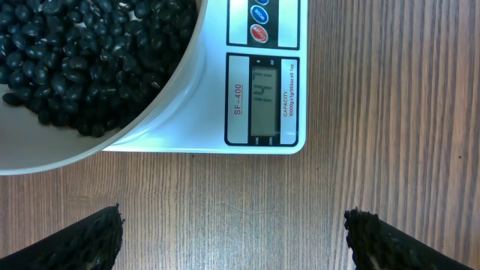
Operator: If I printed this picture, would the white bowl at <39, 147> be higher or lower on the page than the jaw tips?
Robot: In the picture, the white bowl at <39, 147> appears higher than the jaw tips.
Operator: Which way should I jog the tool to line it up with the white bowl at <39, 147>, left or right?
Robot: That's left.
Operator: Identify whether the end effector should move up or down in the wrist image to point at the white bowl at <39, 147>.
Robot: Needs to go up.
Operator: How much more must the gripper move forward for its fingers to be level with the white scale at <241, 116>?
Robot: Looks like 0.096 m.
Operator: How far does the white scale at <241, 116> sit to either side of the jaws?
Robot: 0.001 m to the right, more or less.
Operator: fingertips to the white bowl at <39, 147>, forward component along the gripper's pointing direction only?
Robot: Approx. 0.041 m.
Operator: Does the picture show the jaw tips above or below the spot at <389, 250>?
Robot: The jaw tips appear above the spot at <389, 250> in the picture.
